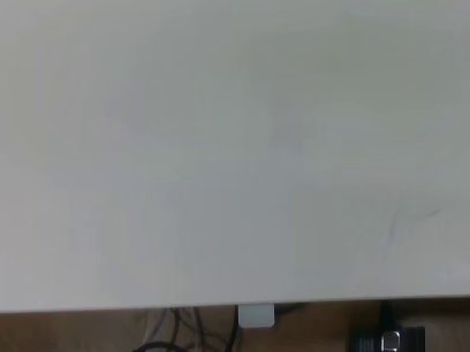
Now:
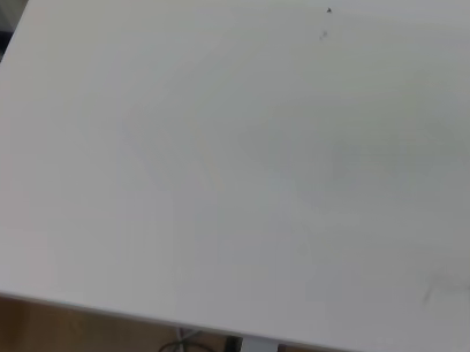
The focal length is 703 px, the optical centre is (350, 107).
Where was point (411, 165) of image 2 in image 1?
[355, 98]
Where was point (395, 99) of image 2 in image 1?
[327, 30]
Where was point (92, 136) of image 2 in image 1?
[14, 131]
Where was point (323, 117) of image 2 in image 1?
[255, 65]
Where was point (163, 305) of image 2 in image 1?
[128, 292]
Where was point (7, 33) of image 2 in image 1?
out of view
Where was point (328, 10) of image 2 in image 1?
out of view
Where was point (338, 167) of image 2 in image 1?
[280, 115]
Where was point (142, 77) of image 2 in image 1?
[52, 57]
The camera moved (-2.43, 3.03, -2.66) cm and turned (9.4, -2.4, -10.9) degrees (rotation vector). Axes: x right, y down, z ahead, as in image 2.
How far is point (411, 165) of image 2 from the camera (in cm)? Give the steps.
Match in image 1: (355, 98)
Lens distortion: small
Corrected for the turn = (355, 98) rotated by (-9.4, 2.4, 10.9) degrees = (375, 217)
Shift in y = 217 - 165 = 52 px
Pixels from centre = 217 - 107 = 110 px
Depth = (focal length · move down - pixels from centre · move ahead) / shift = (703 · 3.03 - 110 · (-2.66)) / 52 = (2130.09 - (-292.6)) / 52 = 2422.69 / 52 = 46.6 cm
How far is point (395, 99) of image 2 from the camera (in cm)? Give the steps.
Match in image 1: (327, 30)
Lens distortion: small
Corrected for the turn = (327, 30) rotated by (-9.4, 2.4, 10.9) degrees = (360, 145)
Shift in y = 145 - 99 = 46 px
Pixels from centre = 145 - 107 = 38 px
Depth = (focal length · move down - pixels from centre · move ahead) / shift = (703 · 3.03 - 38 · (-2.66)) / 46 = (2130.09 - (-101.08)) / 46 = 2231.17 / 46 = 48.5 cm
